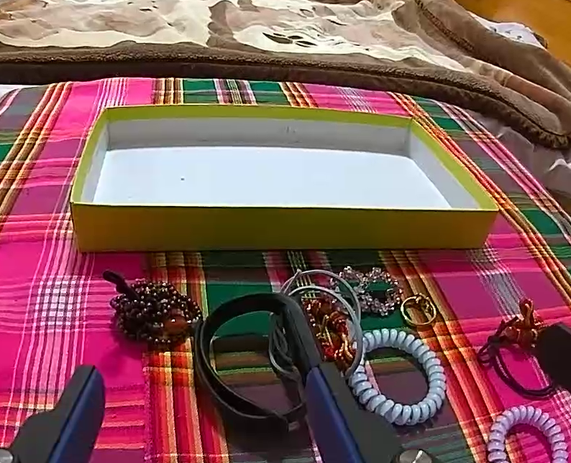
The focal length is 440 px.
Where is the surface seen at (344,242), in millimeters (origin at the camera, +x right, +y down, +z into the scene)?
(37, 7, 274)

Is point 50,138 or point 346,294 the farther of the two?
point 50,138

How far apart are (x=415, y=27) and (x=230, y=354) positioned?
5.133 ft

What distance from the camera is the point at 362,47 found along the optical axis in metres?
1.087

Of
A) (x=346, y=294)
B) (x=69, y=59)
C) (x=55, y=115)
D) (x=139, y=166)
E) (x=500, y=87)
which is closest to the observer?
(x=346, y=294)

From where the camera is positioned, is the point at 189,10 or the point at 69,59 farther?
the point at 189,10

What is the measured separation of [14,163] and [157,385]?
0.242 m

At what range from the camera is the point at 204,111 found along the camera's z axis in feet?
1.172

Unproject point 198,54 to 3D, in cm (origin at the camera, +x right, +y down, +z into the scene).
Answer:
(-12.1, -26.6, 61.3)

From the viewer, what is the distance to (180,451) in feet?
0.519

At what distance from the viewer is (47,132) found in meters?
0.355

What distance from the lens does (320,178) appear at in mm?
343

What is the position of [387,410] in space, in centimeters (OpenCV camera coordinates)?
(4.8, 7.8, 18.3)

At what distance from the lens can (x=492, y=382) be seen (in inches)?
8.36

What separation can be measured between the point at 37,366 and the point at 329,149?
0.970 feet

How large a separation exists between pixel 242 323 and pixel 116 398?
0.243 ft

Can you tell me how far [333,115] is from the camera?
1.262 feet

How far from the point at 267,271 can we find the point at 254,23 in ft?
3.343

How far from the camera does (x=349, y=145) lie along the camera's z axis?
39.5 centimetres

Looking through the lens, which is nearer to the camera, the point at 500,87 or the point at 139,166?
the point at 139,166

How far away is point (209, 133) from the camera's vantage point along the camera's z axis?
1.192 feet

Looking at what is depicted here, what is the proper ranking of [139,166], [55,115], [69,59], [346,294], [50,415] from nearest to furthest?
[50,415]
[346,294]
[139,166]
[55,115]
[69,59]
